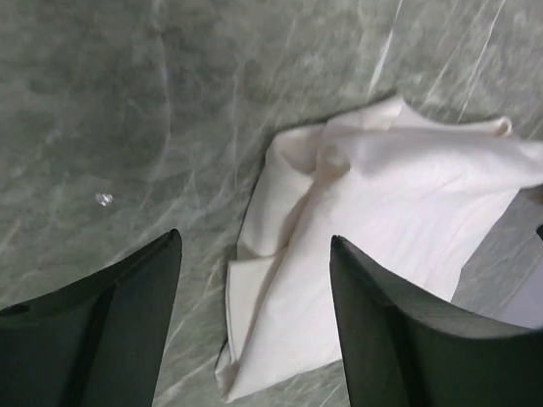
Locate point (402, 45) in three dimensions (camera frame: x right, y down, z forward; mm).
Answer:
(76, -92, 220)

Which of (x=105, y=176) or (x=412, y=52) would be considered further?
(x=412, y=52)

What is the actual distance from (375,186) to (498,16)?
166 millimetres

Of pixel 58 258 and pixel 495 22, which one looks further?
pixel 495 22

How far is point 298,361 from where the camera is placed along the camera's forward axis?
0.962ft

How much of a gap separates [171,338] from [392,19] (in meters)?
0.23

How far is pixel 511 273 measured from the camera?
63.2cm

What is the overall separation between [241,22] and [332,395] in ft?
1.51

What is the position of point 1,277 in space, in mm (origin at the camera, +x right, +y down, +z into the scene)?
(-118, 32, 166)

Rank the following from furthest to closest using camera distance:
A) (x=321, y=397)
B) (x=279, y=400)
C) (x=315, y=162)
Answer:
(x=321, y=397) > (x=279, y=400) > (x=315, y=162)

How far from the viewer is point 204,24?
0.15 meters

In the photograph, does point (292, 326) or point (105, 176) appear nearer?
point (105, 176)

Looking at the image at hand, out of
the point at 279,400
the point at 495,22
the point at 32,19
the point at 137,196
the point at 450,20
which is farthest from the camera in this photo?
the point at 279,400

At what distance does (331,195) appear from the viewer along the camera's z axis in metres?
0.19

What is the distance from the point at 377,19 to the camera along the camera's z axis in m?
0.20

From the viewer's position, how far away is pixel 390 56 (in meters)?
0.22

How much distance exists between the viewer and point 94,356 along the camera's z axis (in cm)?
7.9

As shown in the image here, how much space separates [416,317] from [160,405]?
27.4 centimetres

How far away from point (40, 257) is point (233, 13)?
0.449 ft

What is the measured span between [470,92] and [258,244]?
197mm

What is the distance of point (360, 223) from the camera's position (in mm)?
227

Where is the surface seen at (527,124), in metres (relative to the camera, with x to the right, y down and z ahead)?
(0.247, -0.076, 0.365)

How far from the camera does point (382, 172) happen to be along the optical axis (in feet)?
0.63
